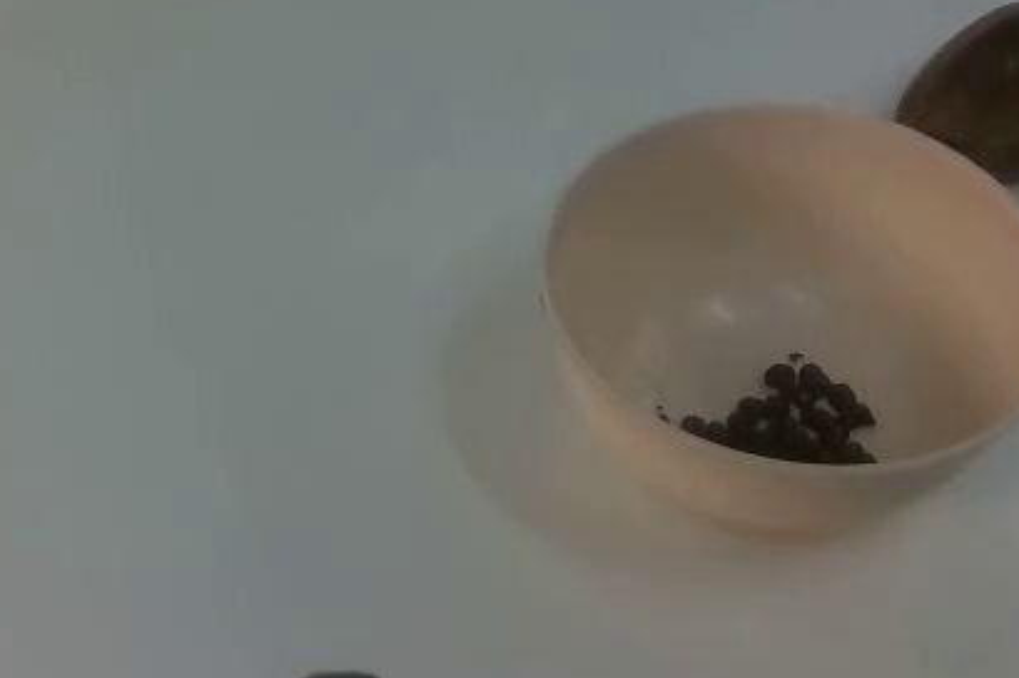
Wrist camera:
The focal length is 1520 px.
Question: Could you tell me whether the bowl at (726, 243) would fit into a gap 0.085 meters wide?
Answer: No

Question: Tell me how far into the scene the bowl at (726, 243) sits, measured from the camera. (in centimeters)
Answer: About 50.9 centimeters from the camera.

